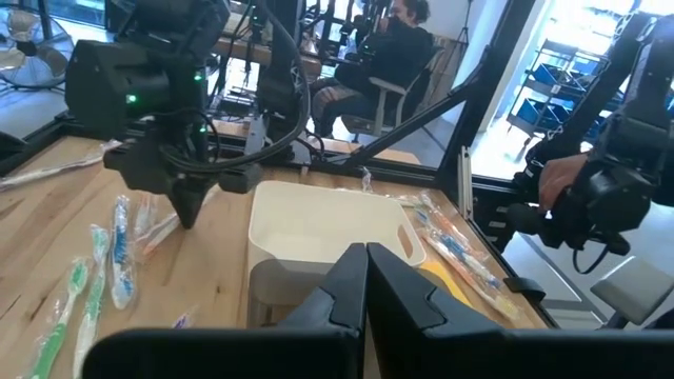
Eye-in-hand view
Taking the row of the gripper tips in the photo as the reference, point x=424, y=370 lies below it.
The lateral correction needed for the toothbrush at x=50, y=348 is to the left.
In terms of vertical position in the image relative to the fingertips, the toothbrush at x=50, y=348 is further down.
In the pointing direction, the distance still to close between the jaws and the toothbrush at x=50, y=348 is 5.0 in.
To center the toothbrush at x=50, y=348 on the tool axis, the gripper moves 10.1 in to the left and 6.6 in down.
